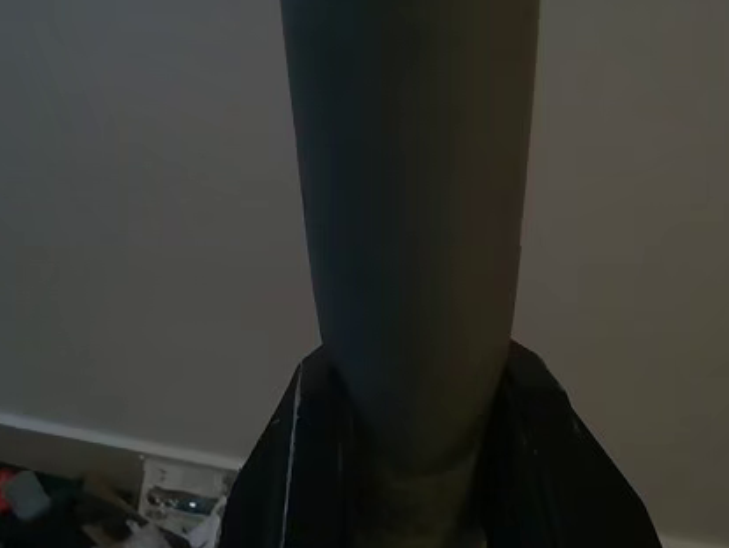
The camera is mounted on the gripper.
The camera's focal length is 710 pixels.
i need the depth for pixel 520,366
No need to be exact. 9 cm
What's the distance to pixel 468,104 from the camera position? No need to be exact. 6 cm
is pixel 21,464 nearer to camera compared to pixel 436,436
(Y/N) N
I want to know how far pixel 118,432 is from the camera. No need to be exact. 87 cm
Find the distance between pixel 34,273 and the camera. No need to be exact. 78 cm
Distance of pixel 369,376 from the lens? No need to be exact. 8 cm
